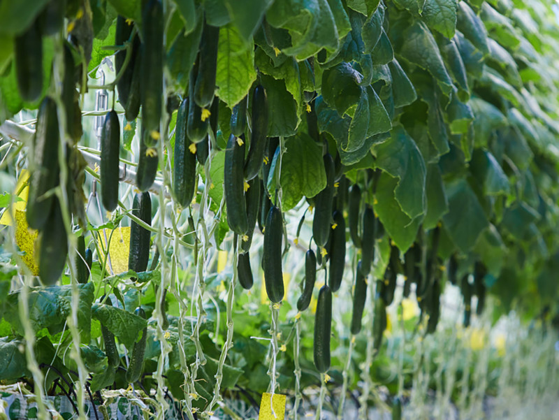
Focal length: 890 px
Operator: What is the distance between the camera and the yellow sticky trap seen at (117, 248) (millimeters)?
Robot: approx. 1626mm
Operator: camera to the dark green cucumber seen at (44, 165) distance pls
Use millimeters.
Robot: approx. 1111mm
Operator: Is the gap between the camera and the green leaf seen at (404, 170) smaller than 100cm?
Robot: no
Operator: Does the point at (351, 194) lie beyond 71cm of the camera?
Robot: yes
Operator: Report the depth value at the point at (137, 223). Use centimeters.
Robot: approx. 141.2cm
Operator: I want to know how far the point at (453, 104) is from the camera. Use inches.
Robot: approx. 69.6in
